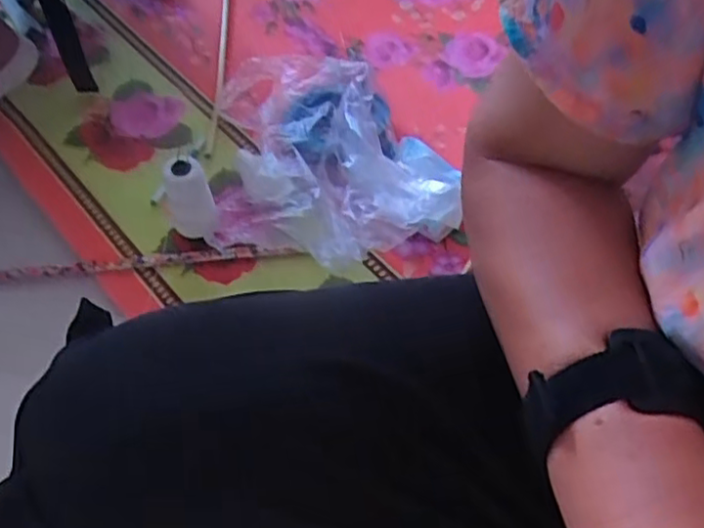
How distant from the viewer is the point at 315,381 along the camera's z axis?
28.4 centimetres

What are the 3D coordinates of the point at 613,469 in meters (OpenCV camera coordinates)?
(0.091, 0.072, 0.235)

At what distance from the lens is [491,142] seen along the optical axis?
1.072 feet

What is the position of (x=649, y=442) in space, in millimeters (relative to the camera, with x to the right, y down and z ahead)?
(104, 62, 235)

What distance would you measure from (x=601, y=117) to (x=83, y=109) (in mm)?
852

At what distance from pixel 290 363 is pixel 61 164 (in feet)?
2.401

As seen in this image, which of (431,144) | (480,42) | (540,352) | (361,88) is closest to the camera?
(540,352)

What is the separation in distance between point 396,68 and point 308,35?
0.134 metres

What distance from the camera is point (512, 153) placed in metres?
0.319

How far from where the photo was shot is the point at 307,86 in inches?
34.74

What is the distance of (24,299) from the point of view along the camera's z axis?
0.793 meters

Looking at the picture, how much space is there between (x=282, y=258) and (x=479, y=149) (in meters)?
0.498

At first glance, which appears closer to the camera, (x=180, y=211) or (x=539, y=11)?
(x=539, y=11)

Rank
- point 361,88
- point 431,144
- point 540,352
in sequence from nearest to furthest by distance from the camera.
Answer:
point 540,352
point 361,88
point 431,144

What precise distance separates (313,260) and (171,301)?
172 millimetres

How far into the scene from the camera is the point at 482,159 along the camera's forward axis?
32.9cm

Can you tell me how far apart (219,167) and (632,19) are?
68.3cm

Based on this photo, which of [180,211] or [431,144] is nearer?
[180,211]

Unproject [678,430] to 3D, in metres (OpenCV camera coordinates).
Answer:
(0.114, 0.058, 0.236)

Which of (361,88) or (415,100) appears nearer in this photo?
(361,88)

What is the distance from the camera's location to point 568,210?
306 millimetres

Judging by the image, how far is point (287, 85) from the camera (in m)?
0.883

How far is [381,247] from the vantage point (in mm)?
764
